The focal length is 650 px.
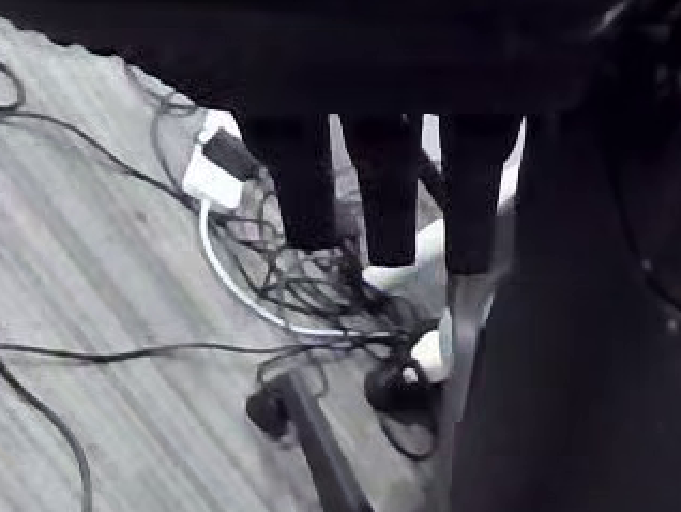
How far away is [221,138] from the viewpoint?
107.4 cm

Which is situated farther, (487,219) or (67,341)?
(67,341)

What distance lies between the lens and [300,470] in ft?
3.036

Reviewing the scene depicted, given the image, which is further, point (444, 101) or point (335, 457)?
point (335, 457)

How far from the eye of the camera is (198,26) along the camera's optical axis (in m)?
0.060

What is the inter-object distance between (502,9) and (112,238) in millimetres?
895

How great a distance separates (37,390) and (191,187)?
368 mm

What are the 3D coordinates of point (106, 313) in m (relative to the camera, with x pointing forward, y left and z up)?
(0.847, 0.269, -0.072)

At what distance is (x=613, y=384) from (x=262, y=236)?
3.338ft

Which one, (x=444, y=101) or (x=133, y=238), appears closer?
(x=444, y=101)

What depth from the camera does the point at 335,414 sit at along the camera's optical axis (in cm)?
100.7

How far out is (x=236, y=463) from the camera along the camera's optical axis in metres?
0.862

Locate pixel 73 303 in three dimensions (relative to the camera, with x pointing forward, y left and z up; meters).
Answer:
(0.825, 0.295, -0.057)

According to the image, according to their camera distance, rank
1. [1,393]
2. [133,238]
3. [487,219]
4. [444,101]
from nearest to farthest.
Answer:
[444,101] → [487,219] → [1,393] → [133,238]

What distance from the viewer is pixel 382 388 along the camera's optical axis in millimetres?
1072

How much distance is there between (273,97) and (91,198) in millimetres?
889

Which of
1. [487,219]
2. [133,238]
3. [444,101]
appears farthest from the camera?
[133,238]

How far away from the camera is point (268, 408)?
89.0 cm

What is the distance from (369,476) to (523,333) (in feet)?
3.157

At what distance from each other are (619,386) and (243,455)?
854 mm

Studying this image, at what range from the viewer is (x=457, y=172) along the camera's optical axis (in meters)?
0.092

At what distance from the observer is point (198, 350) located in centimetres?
90.4

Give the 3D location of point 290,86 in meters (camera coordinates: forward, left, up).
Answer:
(0.069, 0.005, 0.017)
